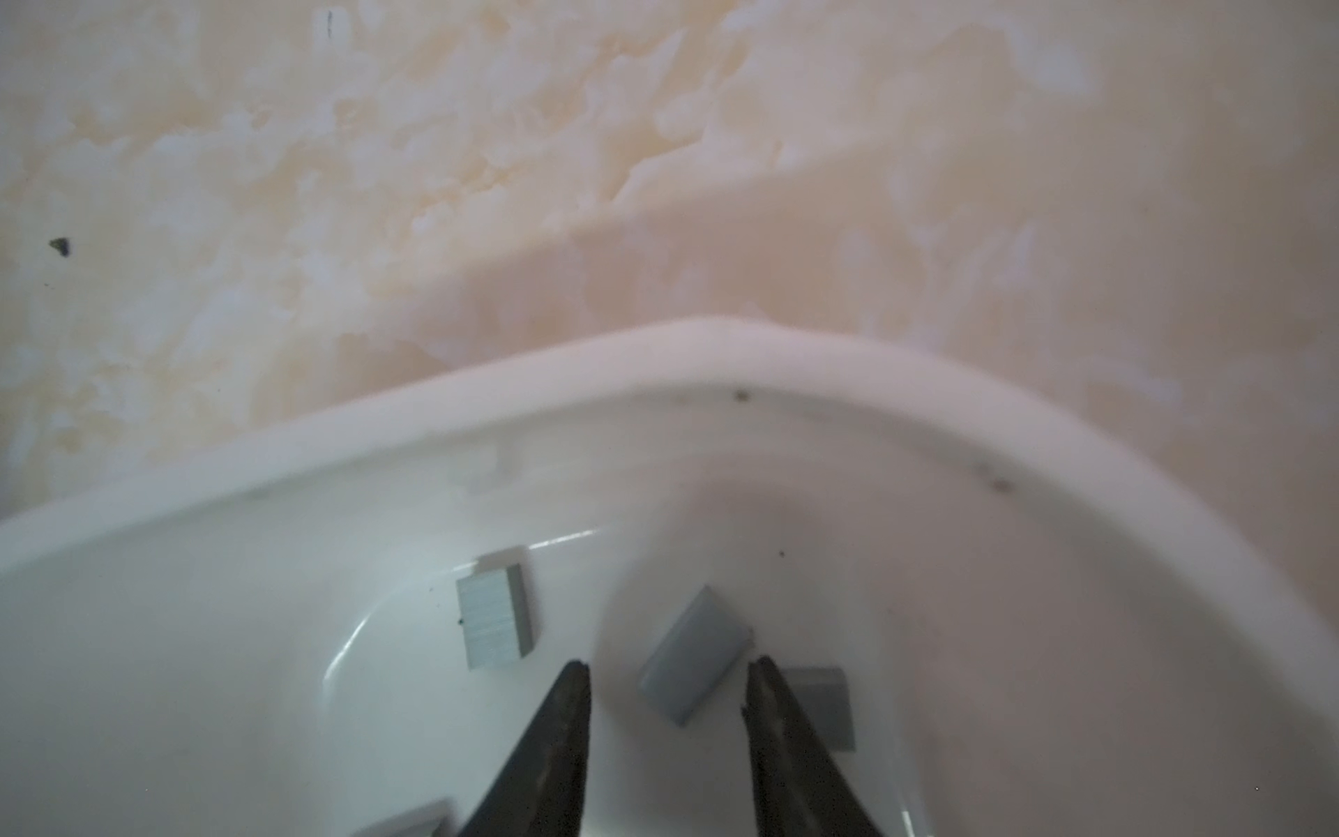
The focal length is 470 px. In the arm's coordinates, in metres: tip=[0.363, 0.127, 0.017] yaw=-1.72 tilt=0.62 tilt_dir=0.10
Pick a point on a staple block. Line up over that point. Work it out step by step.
Staple block: pixel (692, 656)
Going straight down, the gripper lands at: (663, 678)
Error right in the image ≈ 0.006 m
Error up in the image ≈ 0.005 m
Image right, in the arm's axes = (cos(yaw), sin(yaw)) = (cos(-1.72), sin(-1.72)) = (-0.149, -0.989)
Image up, in the arm's axes = (-sin(yaw), cos(yaw)) = (0.989, -0.149)
Move = error right × image right + error up × image up = 0.006 × (-0.149, -0.989) + 0.005 × (0.989, -0.149) = (0.004, -0.007) m
Goal = tip + move = (0.363, 0.127) + (0.004, -0.007) = (0.367, 0.120) m
Length of the move = √(0.004² + (-0.007)²) = 0.008 m
Lined up to begin with (within 0.02 m)? 0.008 < 0.02, so yes
